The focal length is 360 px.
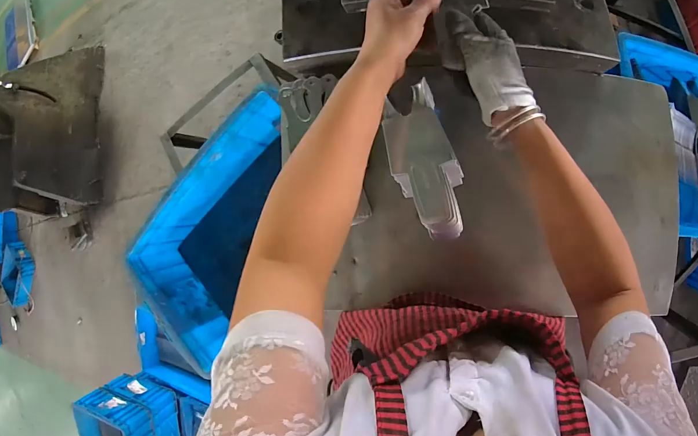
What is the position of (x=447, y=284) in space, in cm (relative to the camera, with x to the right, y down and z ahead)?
(14.1, 9.1, 48.7)

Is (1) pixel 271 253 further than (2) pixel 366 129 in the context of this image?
No

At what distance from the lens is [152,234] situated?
2.022 feet

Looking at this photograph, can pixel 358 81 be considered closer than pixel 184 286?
Yes

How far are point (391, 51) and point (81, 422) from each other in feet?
4.695

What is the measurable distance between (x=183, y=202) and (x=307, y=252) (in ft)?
1.461

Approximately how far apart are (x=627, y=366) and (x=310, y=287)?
0.265m

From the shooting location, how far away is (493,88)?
0.280 meters

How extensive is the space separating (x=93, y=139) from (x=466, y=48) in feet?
6.071

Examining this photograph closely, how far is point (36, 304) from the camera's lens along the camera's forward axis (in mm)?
1778

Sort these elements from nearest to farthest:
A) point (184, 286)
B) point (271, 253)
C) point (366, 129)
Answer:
point (271, 253), point (366, 129), point (184, 286)

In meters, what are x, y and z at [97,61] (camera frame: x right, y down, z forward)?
(-1.343, -0.937, 1.471)

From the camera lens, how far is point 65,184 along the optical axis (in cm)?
133.4

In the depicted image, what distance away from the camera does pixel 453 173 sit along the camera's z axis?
1.371 feet

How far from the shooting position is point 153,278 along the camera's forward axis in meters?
0.648

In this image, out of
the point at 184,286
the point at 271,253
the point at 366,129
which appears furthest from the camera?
the point at 184,286

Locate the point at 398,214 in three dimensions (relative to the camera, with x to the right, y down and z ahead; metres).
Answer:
(0.069, -0.006, 0.493)

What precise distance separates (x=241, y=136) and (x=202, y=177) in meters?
0.103

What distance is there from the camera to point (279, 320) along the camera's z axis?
0.759 ft

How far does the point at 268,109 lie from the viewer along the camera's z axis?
594 millimetres

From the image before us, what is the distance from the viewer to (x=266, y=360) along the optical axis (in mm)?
209

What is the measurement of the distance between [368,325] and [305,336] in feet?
0.782
